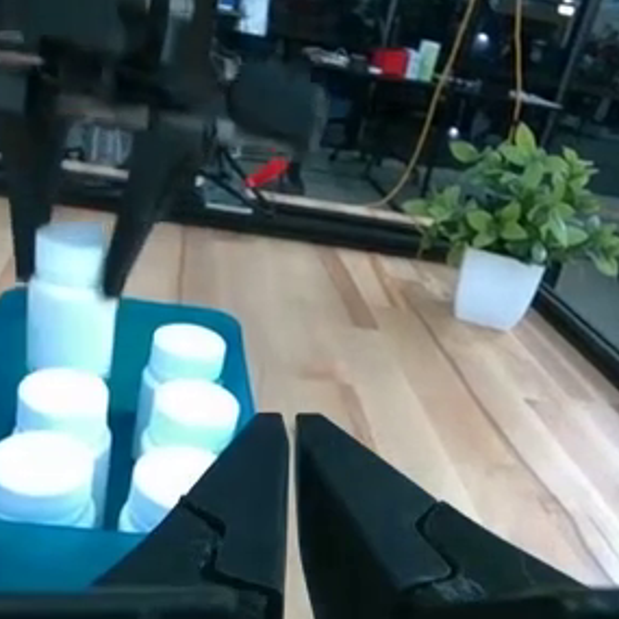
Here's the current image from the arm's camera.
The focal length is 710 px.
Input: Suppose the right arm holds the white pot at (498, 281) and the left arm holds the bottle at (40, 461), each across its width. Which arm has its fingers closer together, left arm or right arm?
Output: left arm
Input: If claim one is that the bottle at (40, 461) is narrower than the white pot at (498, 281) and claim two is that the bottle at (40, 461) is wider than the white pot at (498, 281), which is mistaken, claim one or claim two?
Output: claim two
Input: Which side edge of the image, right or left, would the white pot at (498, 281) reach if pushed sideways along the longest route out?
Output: left
